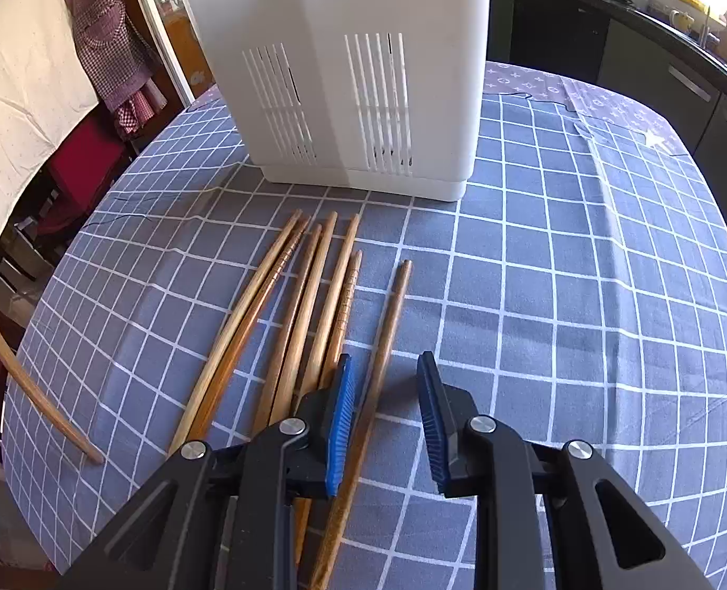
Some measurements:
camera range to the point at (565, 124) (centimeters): 19.7
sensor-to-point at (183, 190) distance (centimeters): 22.2
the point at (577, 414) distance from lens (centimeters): 10.6
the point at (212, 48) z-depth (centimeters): 11.1
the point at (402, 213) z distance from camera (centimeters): 17.1
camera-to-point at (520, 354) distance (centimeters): 12.4
